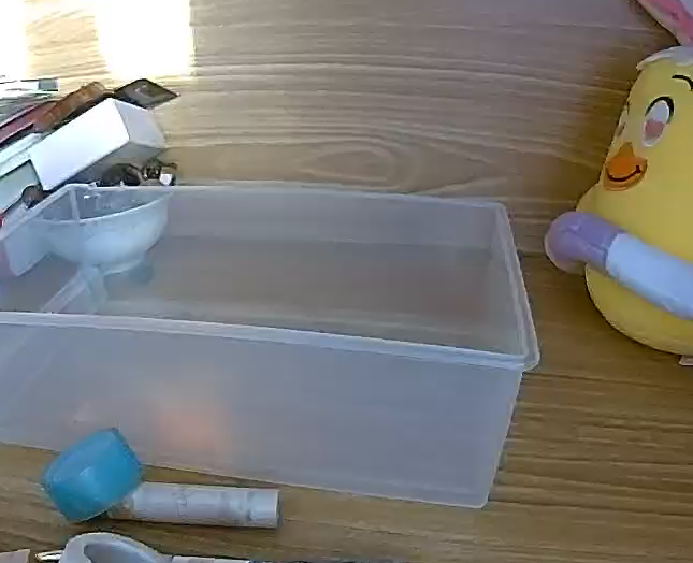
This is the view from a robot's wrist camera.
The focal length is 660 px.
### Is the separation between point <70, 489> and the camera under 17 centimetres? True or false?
False

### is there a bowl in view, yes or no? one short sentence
Yes, there's a whitish bowl toward the left.

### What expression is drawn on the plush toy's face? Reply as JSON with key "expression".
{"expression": "smiling"}

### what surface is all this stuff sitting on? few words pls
A wood-grain tabletop

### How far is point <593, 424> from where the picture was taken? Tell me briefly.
Estimated at 30.0 centimetres.

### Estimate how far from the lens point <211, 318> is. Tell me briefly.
That's 38.0 centimetres.

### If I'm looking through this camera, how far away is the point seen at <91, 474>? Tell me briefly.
22.6 centimetres from the camera.

